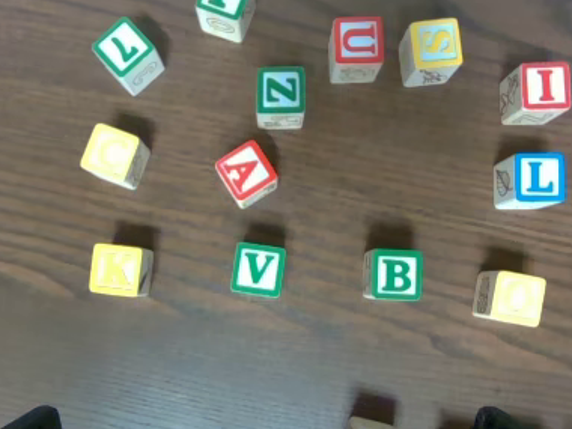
Q1. Can you estimate how wide the red-lettered cube seen at (246, 170) actually is (cm)?
A1. I'd estimate 3.0 cm.

Q2. Guess how far the red-lettered cube seen at (246, 170) is from the lens. Measure in cm.
A2. The camera is 29.9 cm from the red-lettered cube seen at (246, 170).

Q3. camera to the yellow block seen at (435, 36) distance pls
Measure in cm.
A3. Approximately 29.9 cm.

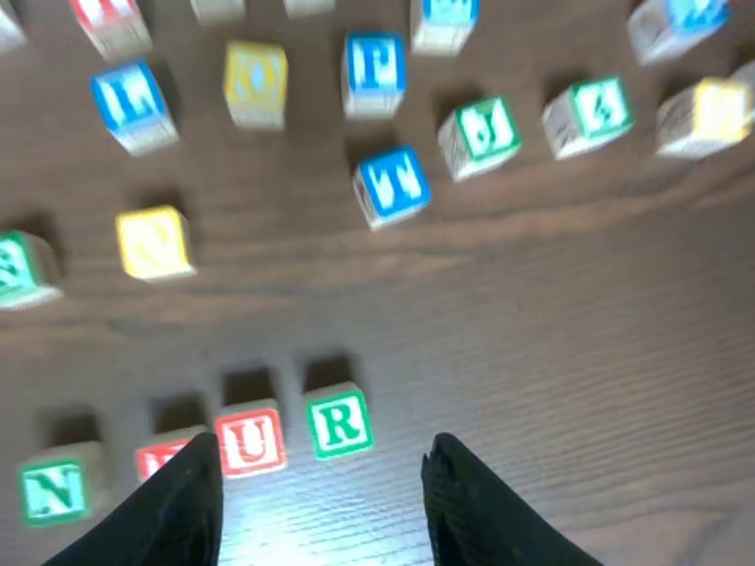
Q4. Can you estimate how wide the yellow block seen at (255, 60) actually is (cm)?
A4. I'd estimate 3.1 cm.

Q5. Guess how far the yellow block seen at (255, 60) is from the lens. Measure in cm.
A5. The camera is 26.4 cm from the yellow block seen at (255, 60).

Q6. camera to the small wooden cube seen at (13, 274) distance pls
Measure in cm.
A6. Approximately 24.9 cm.

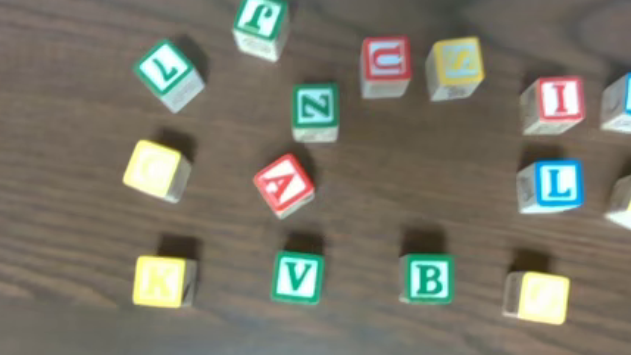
Q7. Guess how far the yellow cube seen at (536, 290) is from the lens. Measure in cm.
A7. The camera is 30.3 cm from the yellow cube seen at (536, 290).

Q8. camera to the yellow block seen at (156, 159) distance pls
Measure in cm.
A8. Approximately 30.6 cm.

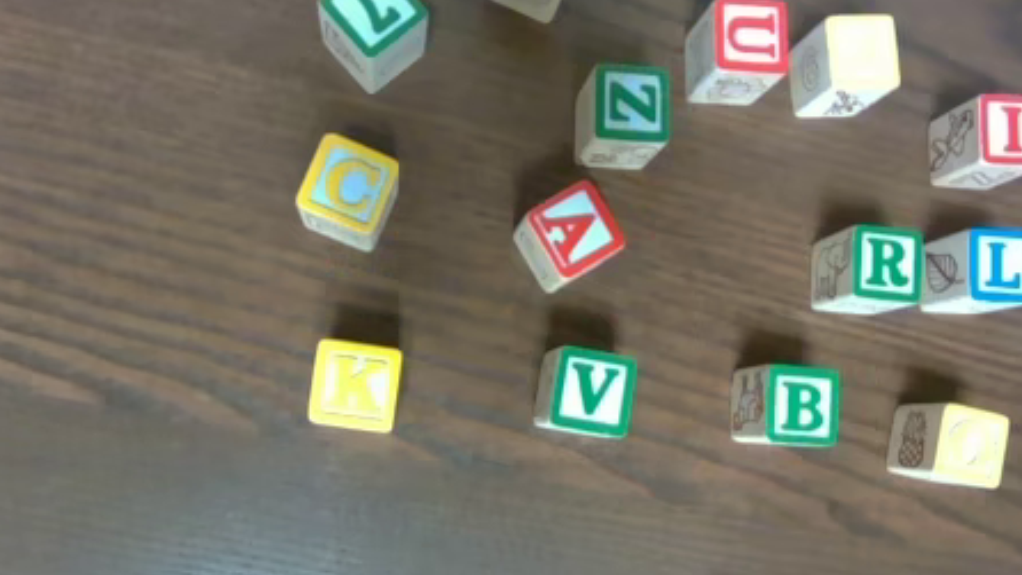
Q9. Guess how far the yellow block seen at (358, 369) is from the lens. Measure in cm.
A9. The camera is 26.5 cm from the yellow block seen at (358, 369).

Q10. camera to the yellow cube seen at (351, 179) distance pls
Measure in cm.
A10. Approximately 26.8 cm.

